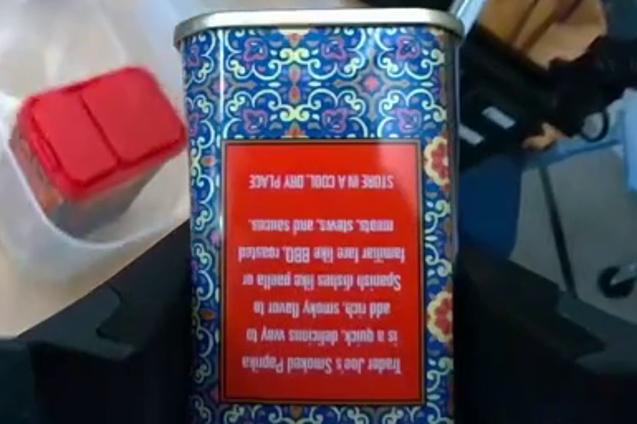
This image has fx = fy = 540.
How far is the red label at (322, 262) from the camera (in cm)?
7.7
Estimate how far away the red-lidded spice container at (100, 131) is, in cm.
23.4
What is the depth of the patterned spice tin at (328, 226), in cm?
8.0
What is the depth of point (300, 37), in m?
0.079
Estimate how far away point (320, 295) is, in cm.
7.8
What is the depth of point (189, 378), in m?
0.079
